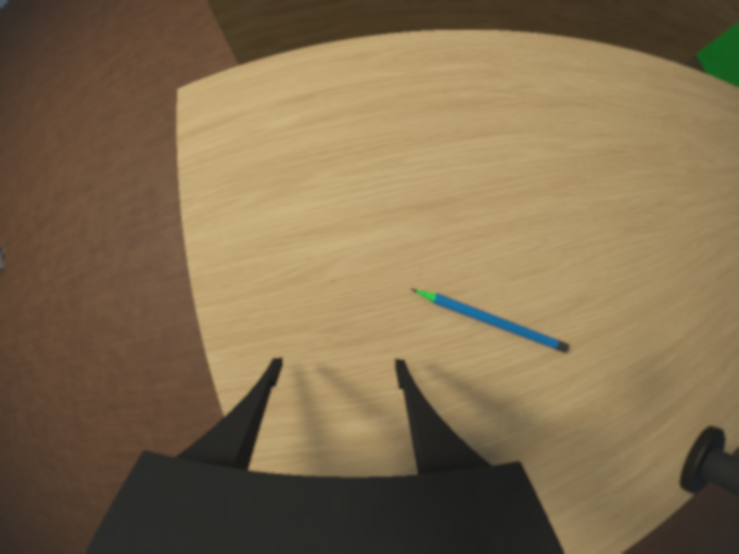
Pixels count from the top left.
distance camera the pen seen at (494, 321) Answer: It's roughly 8.0 in from the lens.
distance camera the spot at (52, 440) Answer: It's roughly 32.7 in from the lens.
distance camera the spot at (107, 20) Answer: It's roughly 37.7 in from the lens.
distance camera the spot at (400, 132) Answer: It's roughly 8.6 in from the lens.
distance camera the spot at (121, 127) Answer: It's roughly 36.4 in from the lens.
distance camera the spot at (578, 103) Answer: It's roughly 8.9 in from the lens.
